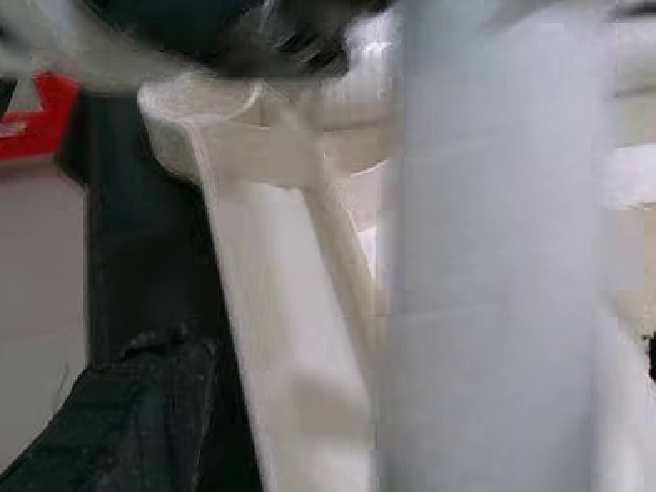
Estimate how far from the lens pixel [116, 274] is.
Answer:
Roughly 26.4 centimeters.
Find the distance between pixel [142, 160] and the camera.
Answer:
Roughly 30.8 centimeters from the viewpoint.
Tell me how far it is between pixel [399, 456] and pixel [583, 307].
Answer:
Roughly 3.1 centimeters in a straight line.
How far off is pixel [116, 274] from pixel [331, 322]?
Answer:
Estimated: 9.4 centimeters.
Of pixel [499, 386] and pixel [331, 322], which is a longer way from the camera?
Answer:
Pixel [331, 322] sits farther back.
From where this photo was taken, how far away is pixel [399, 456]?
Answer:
8.7 centimeters, roughly.
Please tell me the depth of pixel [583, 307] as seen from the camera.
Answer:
8.6 centimeters.
